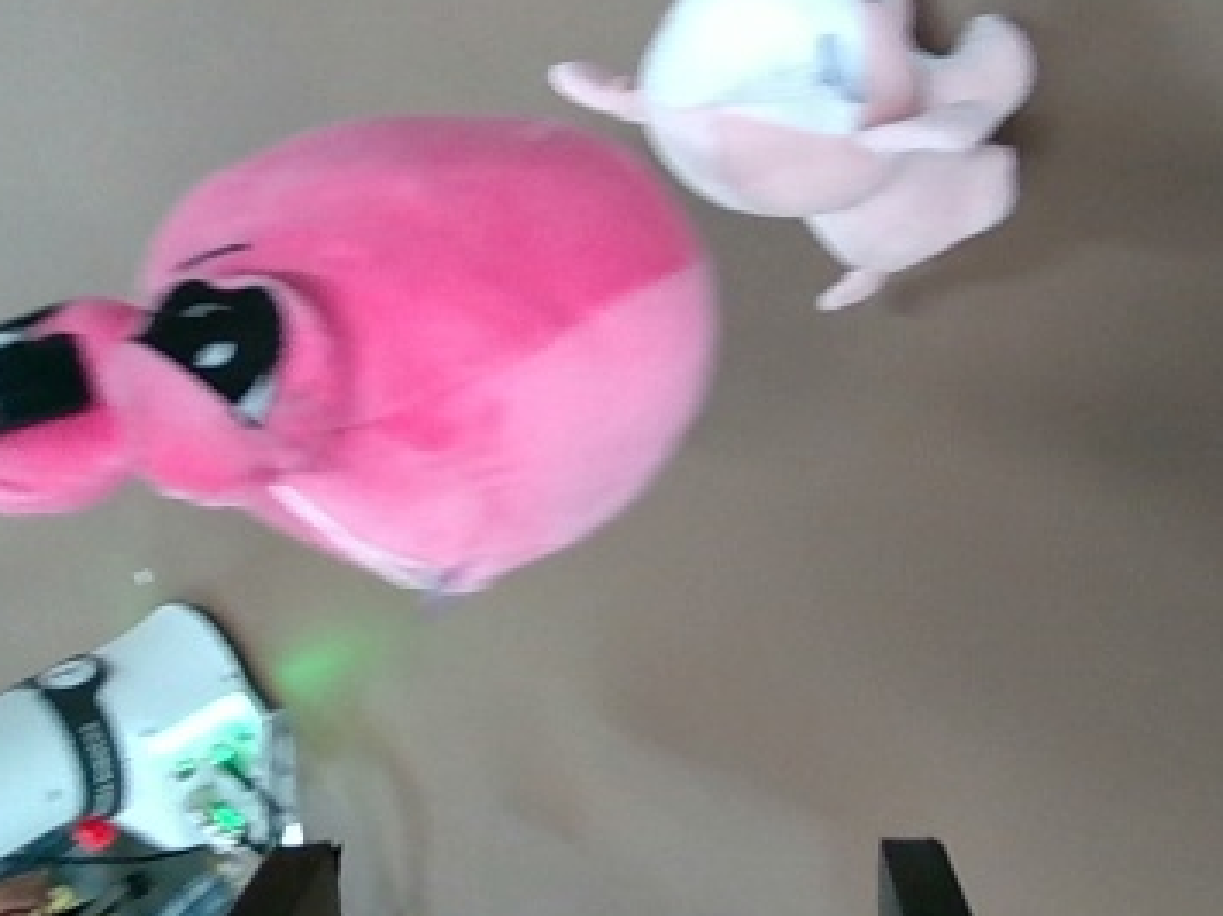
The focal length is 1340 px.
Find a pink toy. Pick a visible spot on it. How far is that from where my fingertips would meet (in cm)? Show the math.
Where the fingertips would meet: pixel (606, 893), depth ≈ 16.4 cm
Pink toy: pixel (422, 342), depth ≈ 31.0 cm
Ahead = object depth - fingertip depth = 31.0 - 16.4 = 14.6 cm
Right of the fingertips ≈ -5.2 cm
Down from the fingertips ≈ -7.5 cm
Total distance = √(ahead² + right² + down²) = √(14.6² + (-5.2)² + (-7.5)²) = 17.2 cm
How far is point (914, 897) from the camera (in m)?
0.140
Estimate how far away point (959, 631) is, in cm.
67.6
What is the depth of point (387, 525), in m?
0.316
